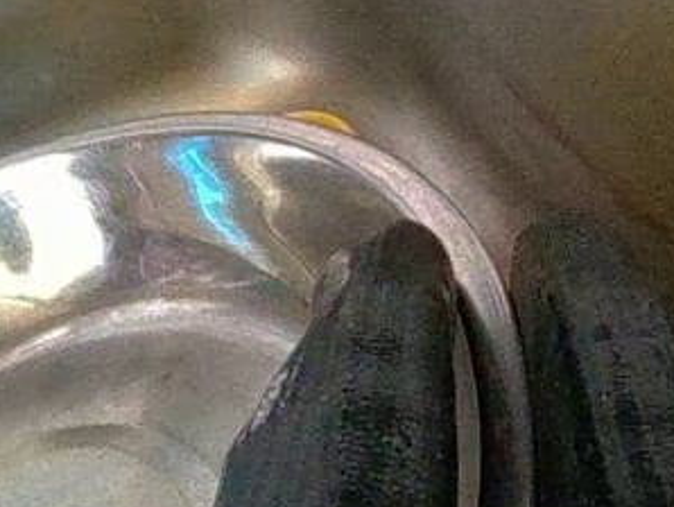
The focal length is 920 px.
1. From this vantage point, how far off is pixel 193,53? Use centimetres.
33.0 cm
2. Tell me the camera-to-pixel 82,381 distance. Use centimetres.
16.7 cm
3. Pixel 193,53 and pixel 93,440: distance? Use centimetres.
20.1 cm
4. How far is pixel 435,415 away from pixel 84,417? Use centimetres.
11.0 cm
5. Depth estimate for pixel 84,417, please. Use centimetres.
16.3 cm
